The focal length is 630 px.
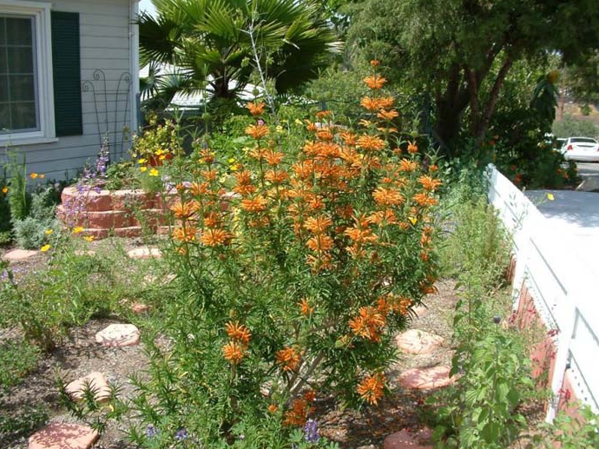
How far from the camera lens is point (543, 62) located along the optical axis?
372 inches

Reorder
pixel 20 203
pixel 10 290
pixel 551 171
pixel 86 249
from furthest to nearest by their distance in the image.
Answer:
1. pixel 551 171
2. pixel 20 203
3. pixel 86 249
4. pixel 10 290

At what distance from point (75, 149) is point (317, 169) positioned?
6.08 meters

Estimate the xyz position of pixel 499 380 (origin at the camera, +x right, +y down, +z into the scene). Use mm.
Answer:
(750, 586, 2372)

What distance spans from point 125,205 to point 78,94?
219 cm

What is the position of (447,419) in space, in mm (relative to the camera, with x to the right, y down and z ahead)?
(717, 946, 3065)

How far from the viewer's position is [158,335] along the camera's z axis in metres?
4.12

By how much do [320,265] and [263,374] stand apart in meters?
0.54

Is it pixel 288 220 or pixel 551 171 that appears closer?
pixel 288 220

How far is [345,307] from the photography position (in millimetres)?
2701

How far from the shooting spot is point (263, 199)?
2.64 meters

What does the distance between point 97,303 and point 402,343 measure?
2.11m

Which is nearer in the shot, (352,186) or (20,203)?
(352,186)

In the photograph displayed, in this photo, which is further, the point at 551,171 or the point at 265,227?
the point at 551,171

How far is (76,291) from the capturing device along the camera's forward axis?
163 inches

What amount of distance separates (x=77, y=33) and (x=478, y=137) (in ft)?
19.3

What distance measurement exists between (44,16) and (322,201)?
5980 millimetres

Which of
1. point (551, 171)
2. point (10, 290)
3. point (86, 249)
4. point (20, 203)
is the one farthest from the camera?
point (551, 171)

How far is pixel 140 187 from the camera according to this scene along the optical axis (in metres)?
6.63

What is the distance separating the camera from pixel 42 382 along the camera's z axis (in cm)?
353

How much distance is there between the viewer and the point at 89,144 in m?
8.10

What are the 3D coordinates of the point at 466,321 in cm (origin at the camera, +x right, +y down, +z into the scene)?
(104, 60, 393)

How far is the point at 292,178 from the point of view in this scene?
2.71m
